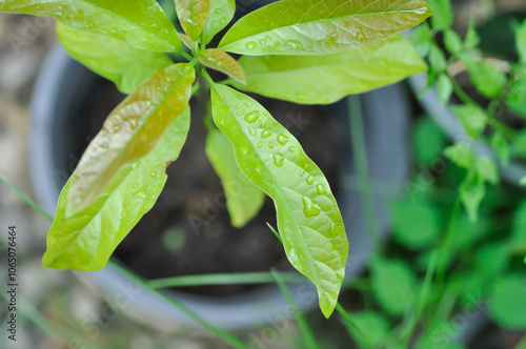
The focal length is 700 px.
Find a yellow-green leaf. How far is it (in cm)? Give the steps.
Location: (287, 189)
Opposite edges: (226, 86), (336, 303)
Size in the image = √((336 − 226)² + (303 − 86)²) = 243 px
Physical size ≈ 13.1 cm
Distance = focal length × physical size / size in the image = 700 × 13.1 / 243 = 37.7 cm
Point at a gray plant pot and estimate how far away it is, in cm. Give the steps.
Location: (233, 309)
Opposite edges: (34, 180), (384, 221)
Size in the image = √((384 − 34)² + (221 − 180)²) = 352 px
Physical size ≈ 27.9 cm
Distance = focal length × physical size / size in the image = 700 × 27.9 / 352 = 55.5 cm
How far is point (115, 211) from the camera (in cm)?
38.1
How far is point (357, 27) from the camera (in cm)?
37.5
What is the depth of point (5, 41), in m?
0.68
